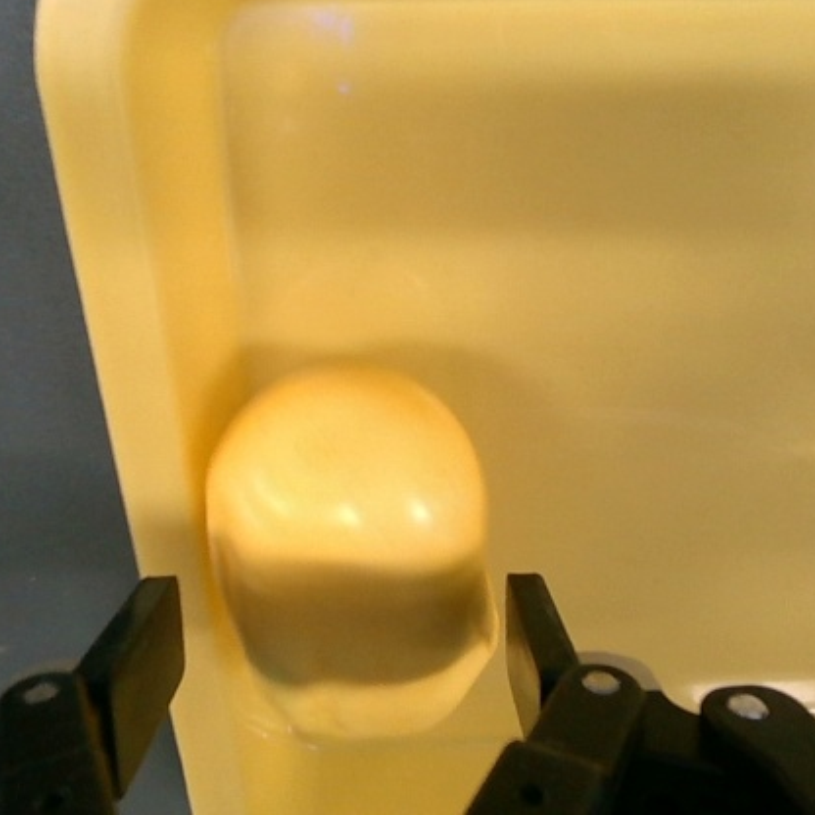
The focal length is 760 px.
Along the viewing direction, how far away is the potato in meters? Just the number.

0.141

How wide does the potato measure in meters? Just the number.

0.056

